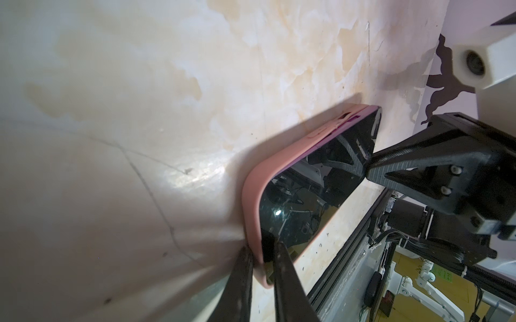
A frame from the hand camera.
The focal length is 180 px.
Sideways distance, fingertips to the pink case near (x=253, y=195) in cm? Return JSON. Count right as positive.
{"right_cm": -0.3}

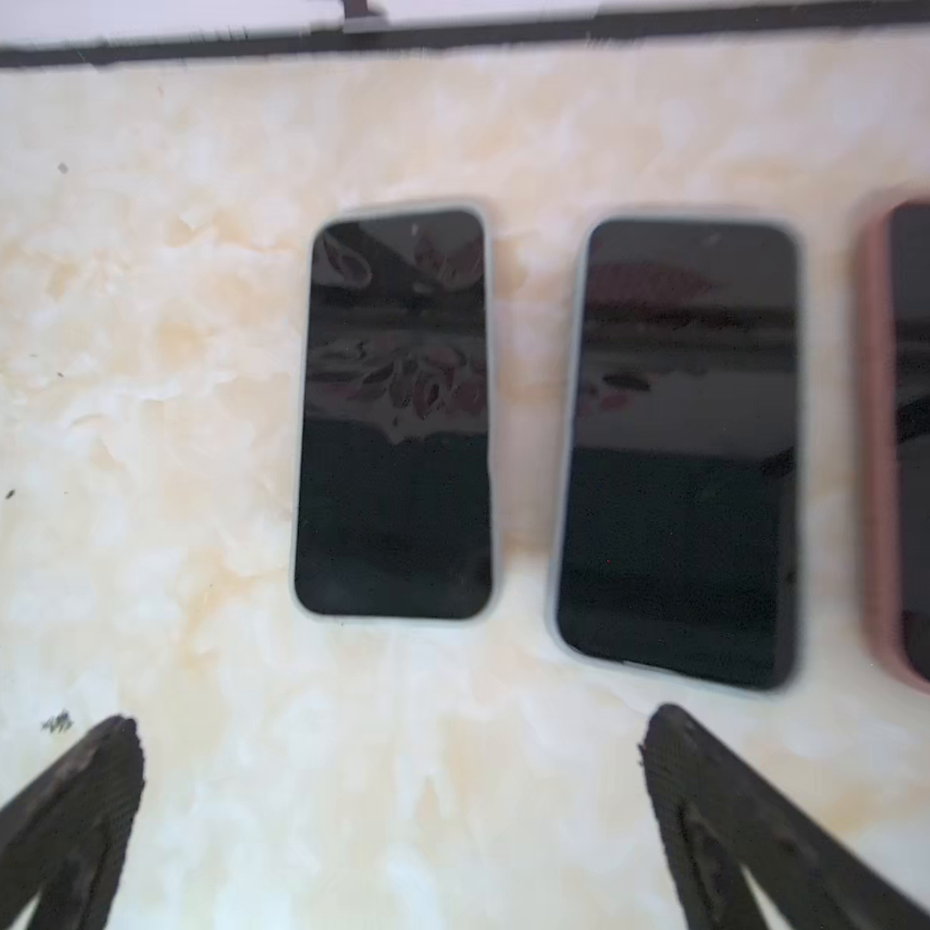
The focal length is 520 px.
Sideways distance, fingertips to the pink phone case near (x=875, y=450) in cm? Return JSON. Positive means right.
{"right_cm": 15.5}

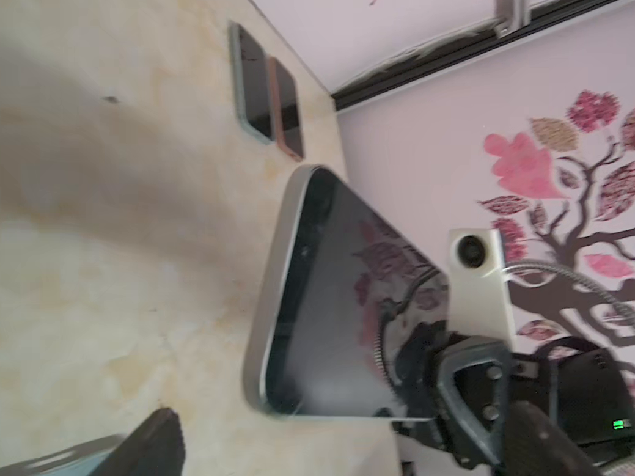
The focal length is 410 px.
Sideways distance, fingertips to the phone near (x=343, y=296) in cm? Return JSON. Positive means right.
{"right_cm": 0.2}

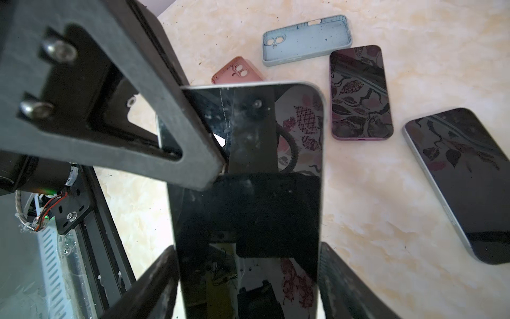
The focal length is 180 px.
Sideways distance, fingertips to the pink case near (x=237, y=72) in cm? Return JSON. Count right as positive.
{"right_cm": -1.5}

